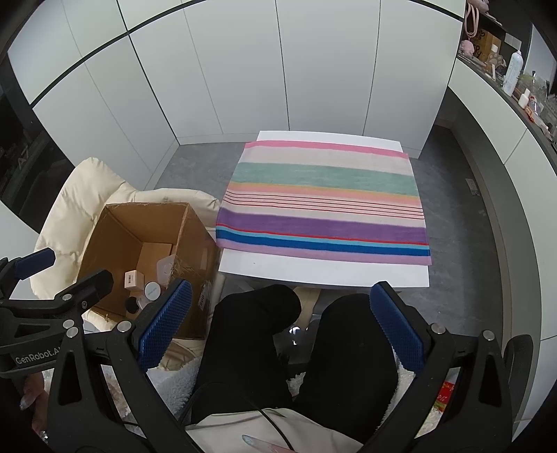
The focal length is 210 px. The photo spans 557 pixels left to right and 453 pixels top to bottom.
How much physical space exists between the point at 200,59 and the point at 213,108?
0.366m

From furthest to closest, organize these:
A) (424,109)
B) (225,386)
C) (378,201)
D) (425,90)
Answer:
1. (424,109)
2. (425,90)
3. (378,201)
4. (225,386)

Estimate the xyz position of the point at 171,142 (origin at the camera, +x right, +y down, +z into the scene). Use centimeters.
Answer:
(-83.5, -60.2, 143.3)

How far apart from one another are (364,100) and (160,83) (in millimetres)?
1266

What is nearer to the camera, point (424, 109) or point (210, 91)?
point (424, 109)

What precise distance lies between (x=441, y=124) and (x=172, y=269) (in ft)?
7.325

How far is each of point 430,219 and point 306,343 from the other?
937mm

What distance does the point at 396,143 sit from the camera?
0.689 m

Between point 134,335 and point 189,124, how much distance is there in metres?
1.593

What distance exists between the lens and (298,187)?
0.623 m

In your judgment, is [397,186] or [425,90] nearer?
[397,186]

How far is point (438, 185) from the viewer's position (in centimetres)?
111.2

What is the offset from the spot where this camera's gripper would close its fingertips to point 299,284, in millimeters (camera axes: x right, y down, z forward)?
(48, 119, 372)

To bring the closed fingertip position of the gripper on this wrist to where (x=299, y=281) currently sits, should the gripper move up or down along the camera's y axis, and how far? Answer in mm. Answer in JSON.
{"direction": "down", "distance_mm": 106}

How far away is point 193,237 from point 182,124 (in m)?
1.293

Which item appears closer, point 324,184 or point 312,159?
point 324,184

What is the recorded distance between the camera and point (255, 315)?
0.429 m

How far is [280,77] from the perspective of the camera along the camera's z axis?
96.6cm

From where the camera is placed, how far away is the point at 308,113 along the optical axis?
45.40 inches

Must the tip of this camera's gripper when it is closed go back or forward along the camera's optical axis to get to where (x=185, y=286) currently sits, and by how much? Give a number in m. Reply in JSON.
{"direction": "back", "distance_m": 0.027}

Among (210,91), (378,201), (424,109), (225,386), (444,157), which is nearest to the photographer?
(225,386)

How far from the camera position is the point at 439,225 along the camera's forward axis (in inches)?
38.65

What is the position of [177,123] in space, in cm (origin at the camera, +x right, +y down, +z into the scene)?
(-74.8, -71.4, 133.7)

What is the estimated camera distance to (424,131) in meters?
1.032

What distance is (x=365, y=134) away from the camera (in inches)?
47.11

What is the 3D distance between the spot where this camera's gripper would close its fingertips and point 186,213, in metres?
0.337

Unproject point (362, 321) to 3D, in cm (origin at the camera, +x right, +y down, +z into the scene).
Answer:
(15.3, 18.6, 34.3)
